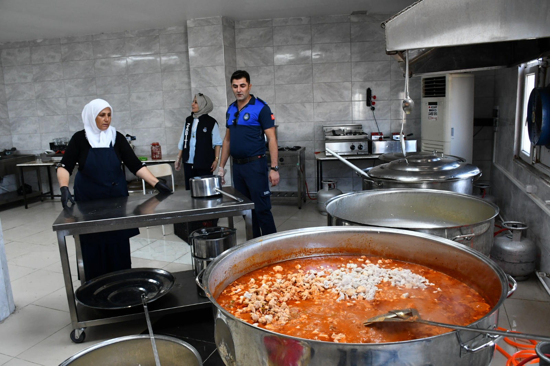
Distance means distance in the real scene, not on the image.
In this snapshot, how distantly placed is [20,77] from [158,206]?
611cm

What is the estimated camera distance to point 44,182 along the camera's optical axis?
24.9 ft

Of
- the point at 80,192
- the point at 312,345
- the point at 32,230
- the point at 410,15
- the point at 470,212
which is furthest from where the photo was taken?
the point at 32,230

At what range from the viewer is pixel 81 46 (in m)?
6.85

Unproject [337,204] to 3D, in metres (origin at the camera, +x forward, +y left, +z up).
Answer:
(2.44, -0.37, -0.13)

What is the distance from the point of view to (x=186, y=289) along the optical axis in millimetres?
3006

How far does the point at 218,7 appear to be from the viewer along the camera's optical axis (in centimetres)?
546

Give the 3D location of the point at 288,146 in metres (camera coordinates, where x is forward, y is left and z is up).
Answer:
(6.48, -0.21, 0.57)

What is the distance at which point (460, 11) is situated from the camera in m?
1.28

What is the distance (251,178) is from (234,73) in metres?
0.97

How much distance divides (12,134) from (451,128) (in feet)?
23.6

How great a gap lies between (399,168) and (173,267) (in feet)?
7.49

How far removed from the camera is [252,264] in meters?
1.74

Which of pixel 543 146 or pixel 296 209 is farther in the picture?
pixel 296 209

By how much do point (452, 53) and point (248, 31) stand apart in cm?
477

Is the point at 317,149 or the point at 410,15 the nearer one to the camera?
the point at 410,15

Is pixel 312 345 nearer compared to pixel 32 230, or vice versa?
pixel 312 345

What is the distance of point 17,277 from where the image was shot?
3.88 metres

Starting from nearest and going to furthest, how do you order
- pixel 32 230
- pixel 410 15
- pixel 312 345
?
pixel 312 345, pixel 410 15, pixel 32 230

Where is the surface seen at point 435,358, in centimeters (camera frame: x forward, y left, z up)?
(103, -40, -44)

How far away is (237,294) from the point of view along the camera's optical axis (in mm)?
1588

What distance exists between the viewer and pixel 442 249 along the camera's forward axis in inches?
63.8

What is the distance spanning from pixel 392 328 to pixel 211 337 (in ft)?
5.88
